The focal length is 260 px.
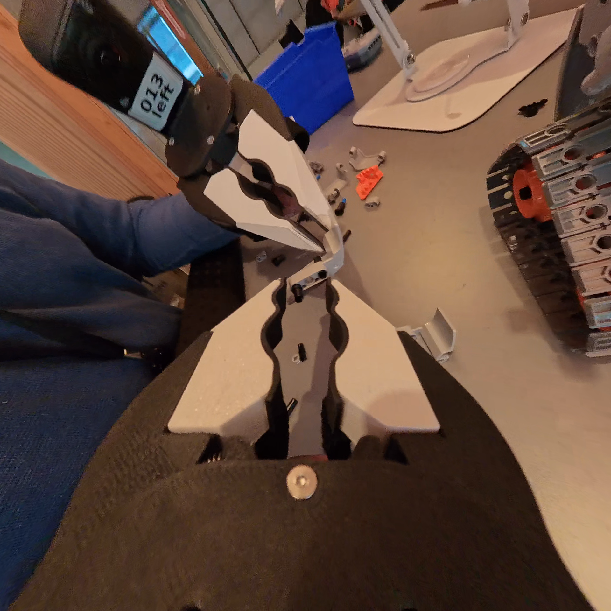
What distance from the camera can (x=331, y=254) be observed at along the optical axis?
14.4 cm

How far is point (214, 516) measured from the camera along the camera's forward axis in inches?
1.76

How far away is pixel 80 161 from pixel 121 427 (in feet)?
2.755

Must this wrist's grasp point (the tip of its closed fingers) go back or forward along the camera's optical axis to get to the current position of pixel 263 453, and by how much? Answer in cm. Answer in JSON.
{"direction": "forward", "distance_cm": 2.7}

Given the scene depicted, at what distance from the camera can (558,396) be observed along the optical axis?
0.121 m

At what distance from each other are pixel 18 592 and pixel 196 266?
1.113 ft

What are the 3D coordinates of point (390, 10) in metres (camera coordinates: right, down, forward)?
(0.632, -2.194, 1.910)

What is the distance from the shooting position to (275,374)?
0.077m

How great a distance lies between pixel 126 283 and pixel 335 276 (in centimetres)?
25.9

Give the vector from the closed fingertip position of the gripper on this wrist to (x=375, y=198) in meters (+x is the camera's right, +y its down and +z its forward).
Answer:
(0.073, -0.097, 0.115)

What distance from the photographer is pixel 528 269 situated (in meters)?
0.155

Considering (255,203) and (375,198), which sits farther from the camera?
(375,198)

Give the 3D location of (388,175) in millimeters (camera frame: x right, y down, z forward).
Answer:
(93, -146, 287)

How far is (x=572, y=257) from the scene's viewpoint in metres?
0.100

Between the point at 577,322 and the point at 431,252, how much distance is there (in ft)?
0.319

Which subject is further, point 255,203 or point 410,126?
point 410,126

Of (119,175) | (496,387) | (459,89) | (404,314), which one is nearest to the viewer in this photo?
(496,387)

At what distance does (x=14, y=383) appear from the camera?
17.4 cm

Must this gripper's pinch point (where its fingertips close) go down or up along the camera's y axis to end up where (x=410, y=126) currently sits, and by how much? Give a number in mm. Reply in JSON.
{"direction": "up", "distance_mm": 202}

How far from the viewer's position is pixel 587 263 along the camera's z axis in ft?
0.323

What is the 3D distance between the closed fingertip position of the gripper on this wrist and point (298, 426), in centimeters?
10.9

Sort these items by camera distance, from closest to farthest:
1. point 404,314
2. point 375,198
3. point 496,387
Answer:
point 496,387
point 404,314
point 375,198

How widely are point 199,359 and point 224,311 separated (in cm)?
21.4

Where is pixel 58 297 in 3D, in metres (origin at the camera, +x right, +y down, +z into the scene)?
(-0.225, -0.007, 0.234)

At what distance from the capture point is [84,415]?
0.642ft

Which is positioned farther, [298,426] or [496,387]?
[298,426]
